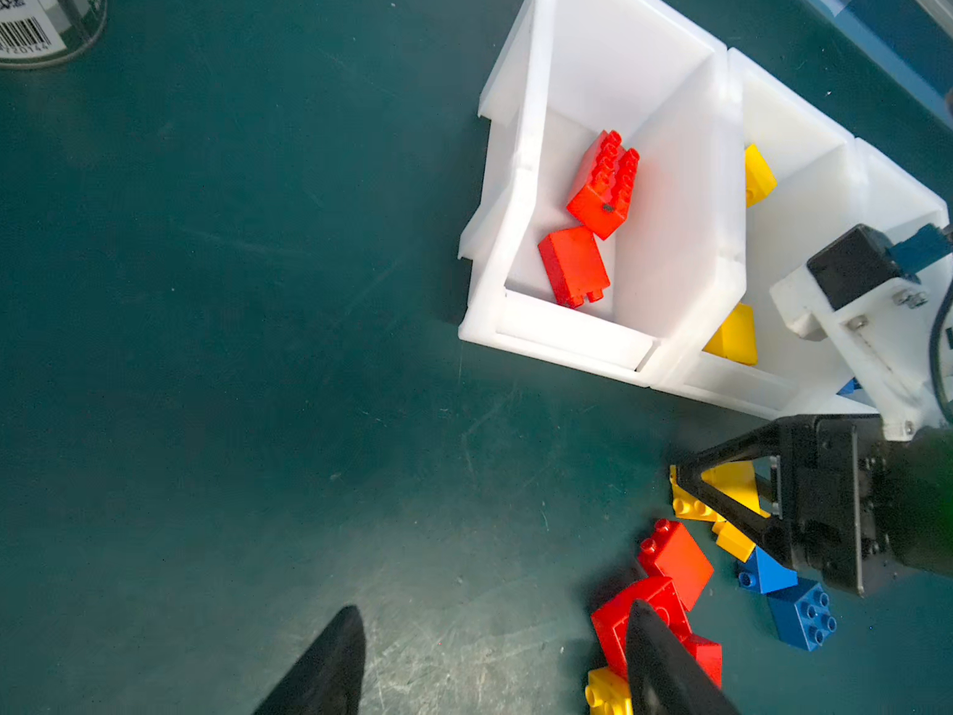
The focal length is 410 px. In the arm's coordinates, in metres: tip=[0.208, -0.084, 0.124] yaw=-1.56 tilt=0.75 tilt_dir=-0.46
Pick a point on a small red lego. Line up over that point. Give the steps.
Small red lego: at (569, 250)
Spot straight below the gripper: (395, 531)
Error right in the picture ≈ 0.094 m
Error up in the picture ≈ 0.145 m
Picture right, in the arm's axes = (cos(yaw), sin(yaw)) = (cos(-1.56), sin(-1.56)) = (0.011, -1.000)
Picture up, in the arm's axes = (-sin(yaw), cos(yaw)) = (1.000, 0.011)
Move = error right · picture right + error up · picture up = 0.094 · (0.011, -1.000) + 0.145 · (1.000, 0.011) = (0.146, -0.092) m
Goal = tip + move = (0.208, -0.084) + (0.146, -0.092) = (0.354, -0.176) m
Length of the move = √(0.146² + (-0.092)²) = 0.173 m
Lined up before moving (within 0.02 m)? 0.173 ≥ 0.02, so no
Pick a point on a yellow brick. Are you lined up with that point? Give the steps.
Yellow brick: at (733, 342)
Spot straight below the gripper: (395, 531)
Error right in the picture ≈ 0.201 m
Error up in the picture ≈ 0.098 m
Picture right, in the arm's axes = (cos(yaw), sin(yaw)) = (cos(-1.56), sin(-1.56)) = (0.011, -1.000)
Picture up, in the arm's axes = (-sin(yaw), cos(yaw)) = (1.000, 0.011)
Move = error right · picture right + error up · picture up = 0.201 · (0.011, -1.000) + 0.098 · (1.000, 0.011) = (0.100, -0.200) m
Goal = tip + move = (0.208, -0.084) + (0.100, -0.200) = (0.308, -0.284) m
Length of the move = √(0.100² + (-0.200)²) = 0.224 m
Lined up (within 0.02 m)? 0.224 ≥ 0.02, so no
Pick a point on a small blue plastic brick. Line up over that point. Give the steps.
Small blue plastic brick: at (799, 605)
Spot straight below the gripper: (395, 531)
Error right in the picture ≈ 0.266 m
Error up in the picture ≈ -0.060 m
Picture right, in the arm's axes = (cos(yaw), sin(yaw)) = (cos(-1.56), sin(-1.56)) = (0.011, -1.000)
Picture up, in the arm's axes = (-sin(yaw), cos(yaw)) = (1.000, 0.011)
Move = error right · picture right + error up · picture up = 0.266 · (0.011, -1.000) + (-0.060) · (1.000, 0.011) = (-0.057, -0.267) m
Goal = tip + move = (0.208, -0.084) + (-0.057, -0.267) = (0.151, -0.351) m
Length of the move = √((-0.057)² + (-0.267)²) = 0.273 m
Lined up before moving (within 0.02 m)? 0.273 ≥ 0.02, so no
